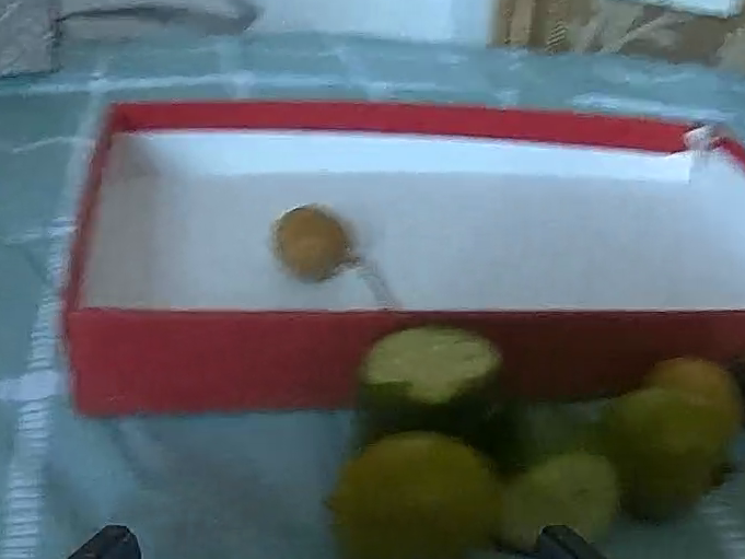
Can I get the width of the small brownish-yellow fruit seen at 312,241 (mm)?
About 26mm across.
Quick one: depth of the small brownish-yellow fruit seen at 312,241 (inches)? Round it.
I'd say 11in.
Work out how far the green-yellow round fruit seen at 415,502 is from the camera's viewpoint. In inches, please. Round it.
The camera is 6in from the green-yellow round fruit seen at 415,502.
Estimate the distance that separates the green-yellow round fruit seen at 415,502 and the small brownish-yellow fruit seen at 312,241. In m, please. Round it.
It's about 0.13m.
